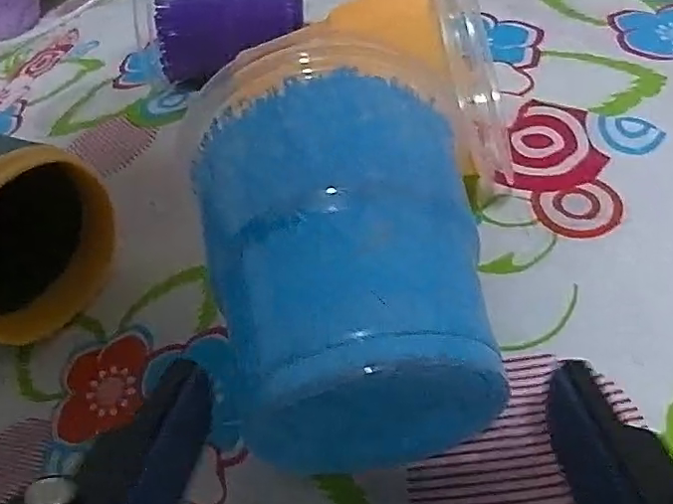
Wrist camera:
Query: Reading the picture as a north-up map, is the blue cup near (340, 226) further north than the purple cup near (219, 6)?
Result: No
Query: From the middle of the image, which direction, right or left, should a sideways sweep go so that it meets the purple cup near (219, 6) on its way to the border?
Result: Left
Query: Suppose someone exchanges the positions of the purple cup near (219, 6) and the blue cup near (340, 226); where would the purple cup near (219, 6) sit relative to the blue cup near (340, 226) in the photo, left or right?
Result: Right
Query: For which would a laser rangefinder at the camera measure a shorter light flight time: the blue cup near (340, 226) or the purple cup near (219, 6)?
Result: The blue cup
